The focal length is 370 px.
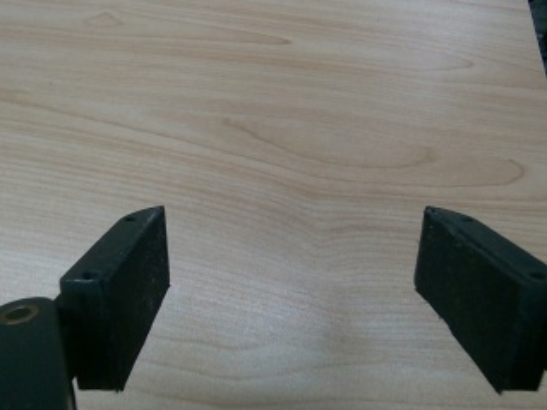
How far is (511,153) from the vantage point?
18.3cm

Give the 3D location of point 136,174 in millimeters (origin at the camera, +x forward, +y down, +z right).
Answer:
(164, -14, -61)

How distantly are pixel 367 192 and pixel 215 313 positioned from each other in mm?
84

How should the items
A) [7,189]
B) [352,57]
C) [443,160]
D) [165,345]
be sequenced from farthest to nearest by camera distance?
[352,57] > [443,160] > [7,189] > [165,345]

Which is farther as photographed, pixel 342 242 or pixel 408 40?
pixel 408 40

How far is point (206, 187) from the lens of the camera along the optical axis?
16.4cm

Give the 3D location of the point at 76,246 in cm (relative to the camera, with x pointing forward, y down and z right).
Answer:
(14.8, 1.7, -8.0)

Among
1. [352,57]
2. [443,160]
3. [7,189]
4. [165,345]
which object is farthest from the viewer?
[352,57]

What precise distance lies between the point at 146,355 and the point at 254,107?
0.395 feet

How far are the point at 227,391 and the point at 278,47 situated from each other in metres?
0.17

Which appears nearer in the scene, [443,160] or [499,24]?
[443,160]

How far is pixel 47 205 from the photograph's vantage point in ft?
0.51

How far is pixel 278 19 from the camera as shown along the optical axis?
21.0 centimetres

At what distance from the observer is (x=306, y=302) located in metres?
0.15

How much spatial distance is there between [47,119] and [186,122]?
2.59 inches

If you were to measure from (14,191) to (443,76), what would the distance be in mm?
216

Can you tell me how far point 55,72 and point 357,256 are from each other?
172mm

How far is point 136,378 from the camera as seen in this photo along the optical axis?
13.0 cm

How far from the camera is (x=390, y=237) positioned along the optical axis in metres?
0.16

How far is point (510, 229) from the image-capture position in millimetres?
166

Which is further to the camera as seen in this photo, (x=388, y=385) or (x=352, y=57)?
(x=352, y=57)

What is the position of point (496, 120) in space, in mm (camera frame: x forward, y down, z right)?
(191, -42, 112)

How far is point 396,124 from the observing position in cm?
18.5
